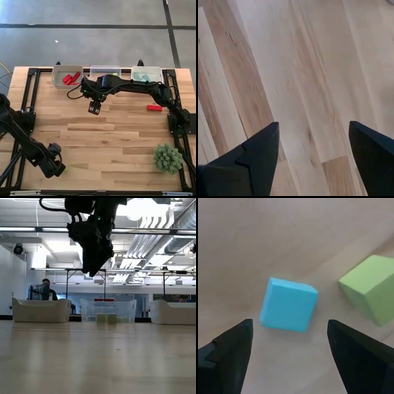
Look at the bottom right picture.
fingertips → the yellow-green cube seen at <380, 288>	5 centimetres
